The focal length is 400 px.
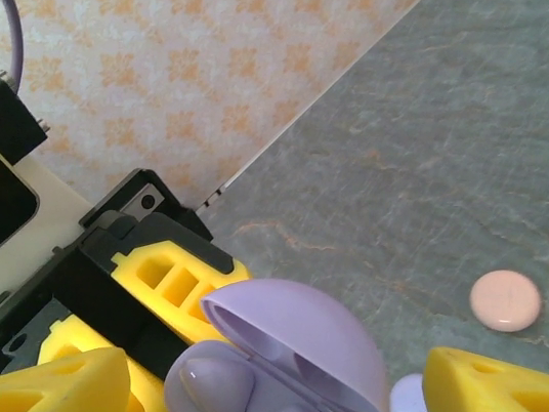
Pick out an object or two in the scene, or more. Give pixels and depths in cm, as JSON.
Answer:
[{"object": "lavender disc", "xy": [411, 408], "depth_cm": 30.9}, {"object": "pink disc", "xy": [505, 299], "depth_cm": 30.8}]

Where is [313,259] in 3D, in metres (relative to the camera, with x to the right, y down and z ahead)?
(0.046, 0.063, 0.469)

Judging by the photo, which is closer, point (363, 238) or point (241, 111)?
point (363, 238)

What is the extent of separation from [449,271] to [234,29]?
0.46m

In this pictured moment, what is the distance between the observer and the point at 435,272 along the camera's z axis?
14.71 inches

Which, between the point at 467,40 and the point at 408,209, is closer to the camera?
the point at 408,209

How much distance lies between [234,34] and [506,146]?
1.363ft

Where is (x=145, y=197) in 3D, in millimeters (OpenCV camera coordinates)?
(-52, -3, 161)

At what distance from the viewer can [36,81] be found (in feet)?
1.79

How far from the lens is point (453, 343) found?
33.2 centimetres

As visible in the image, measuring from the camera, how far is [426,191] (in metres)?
0.42

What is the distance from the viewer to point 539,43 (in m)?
0.44

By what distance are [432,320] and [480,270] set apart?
0.201ft

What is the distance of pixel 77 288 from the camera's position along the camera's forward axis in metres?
0.14

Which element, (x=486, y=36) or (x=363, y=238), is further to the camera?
(x=486, y=36)

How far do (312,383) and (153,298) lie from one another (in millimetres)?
55

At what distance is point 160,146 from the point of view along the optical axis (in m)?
0.66

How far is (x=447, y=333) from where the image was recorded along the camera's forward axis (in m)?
0.34
